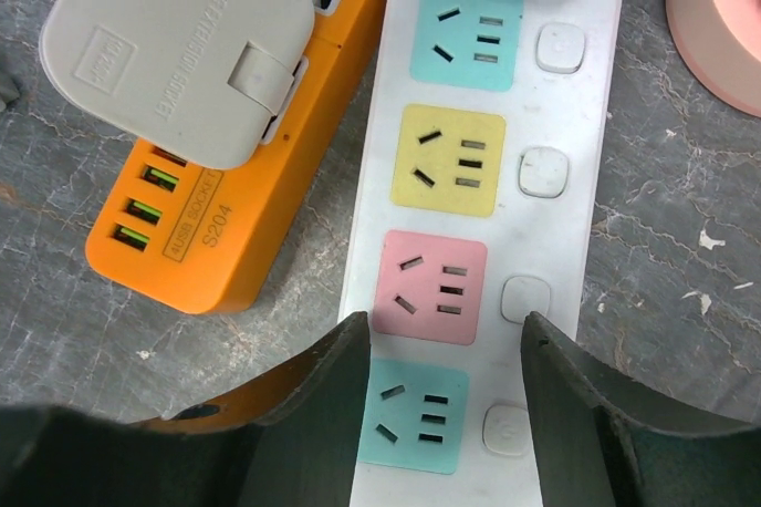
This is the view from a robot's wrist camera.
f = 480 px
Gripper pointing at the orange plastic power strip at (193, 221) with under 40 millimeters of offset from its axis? nope
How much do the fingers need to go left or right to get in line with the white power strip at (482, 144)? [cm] 1.2 centimeters right
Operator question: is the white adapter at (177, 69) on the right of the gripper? nope
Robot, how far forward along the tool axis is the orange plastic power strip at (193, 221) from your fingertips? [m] around 0.029 meters
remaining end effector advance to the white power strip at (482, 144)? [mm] around 48 millimeters
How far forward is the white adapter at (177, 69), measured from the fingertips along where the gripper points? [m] around 0.042 meters
